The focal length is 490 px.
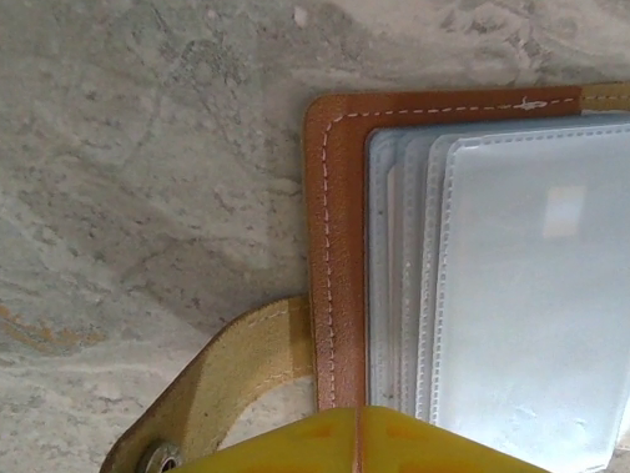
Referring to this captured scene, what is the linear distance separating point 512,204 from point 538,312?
0.101 feet

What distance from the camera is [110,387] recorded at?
0.108 meters

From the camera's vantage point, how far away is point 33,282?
0.314 ft

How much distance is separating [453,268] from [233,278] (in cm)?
4.5

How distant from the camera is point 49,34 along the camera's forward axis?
0.265 feet

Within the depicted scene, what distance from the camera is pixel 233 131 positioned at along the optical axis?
9.1 cm

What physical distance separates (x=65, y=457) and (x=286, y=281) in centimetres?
6.5

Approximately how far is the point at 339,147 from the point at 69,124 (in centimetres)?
4.7

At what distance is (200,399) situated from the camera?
93 mm

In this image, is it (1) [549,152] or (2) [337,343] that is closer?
(1) [549,152]

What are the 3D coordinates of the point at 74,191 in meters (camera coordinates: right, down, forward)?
(-0.043, -0.008, 0.091)

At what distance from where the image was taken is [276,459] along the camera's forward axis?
70mm

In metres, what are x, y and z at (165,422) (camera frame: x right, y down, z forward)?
(-0.026, 0.032, 0.085)

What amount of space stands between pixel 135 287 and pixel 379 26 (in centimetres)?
6.8

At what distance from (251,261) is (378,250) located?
0.026 meters

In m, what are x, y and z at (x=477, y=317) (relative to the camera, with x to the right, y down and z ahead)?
(0.036, 0.018, 0.105)

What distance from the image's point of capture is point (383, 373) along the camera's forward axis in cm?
11.1

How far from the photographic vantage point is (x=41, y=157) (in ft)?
0.288

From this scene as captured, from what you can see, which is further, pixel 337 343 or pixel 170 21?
pixel 337 343

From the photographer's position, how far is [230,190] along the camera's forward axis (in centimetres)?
9.5
